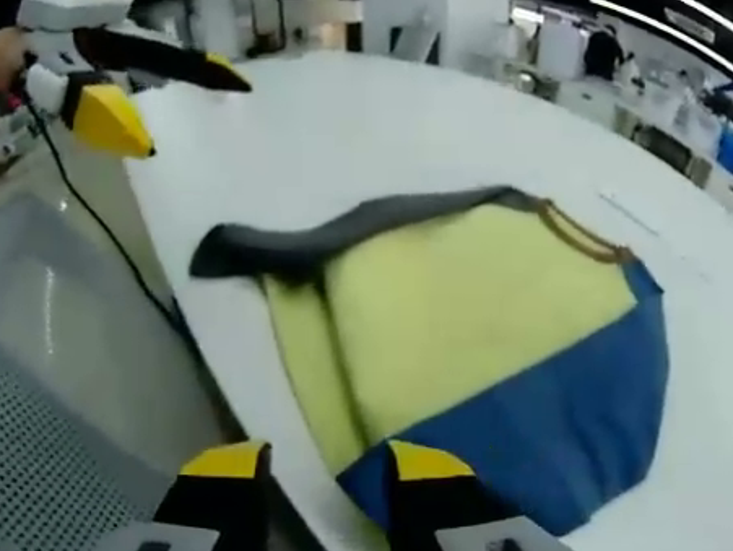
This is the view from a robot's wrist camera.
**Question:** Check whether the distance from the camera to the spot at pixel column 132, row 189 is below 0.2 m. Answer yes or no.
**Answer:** no

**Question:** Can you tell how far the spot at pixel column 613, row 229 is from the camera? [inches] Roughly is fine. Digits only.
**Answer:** 15

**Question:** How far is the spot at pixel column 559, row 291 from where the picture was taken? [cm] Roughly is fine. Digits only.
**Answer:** 28

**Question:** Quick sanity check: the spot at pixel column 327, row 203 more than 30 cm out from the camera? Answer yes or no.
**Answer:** yes

